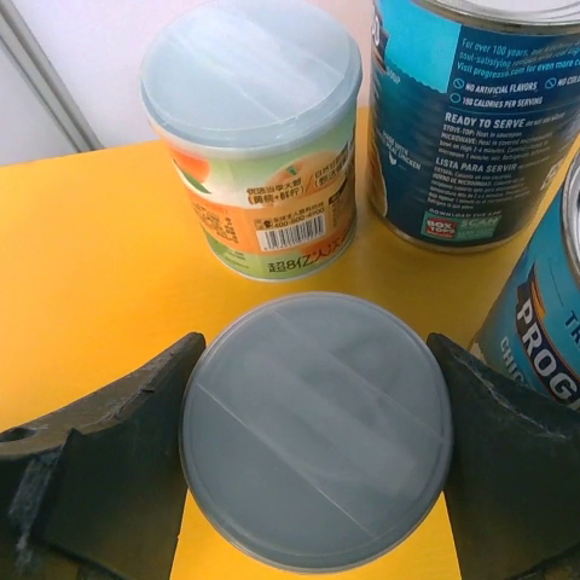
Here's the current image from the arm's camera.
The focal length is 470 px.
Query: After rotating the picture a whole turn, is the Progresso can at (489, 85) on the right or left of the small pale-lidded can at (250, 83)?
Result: right
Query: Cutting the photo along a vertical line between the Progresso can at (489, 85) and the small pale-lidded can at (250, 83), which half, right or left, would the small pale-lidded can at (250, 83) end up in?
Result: left
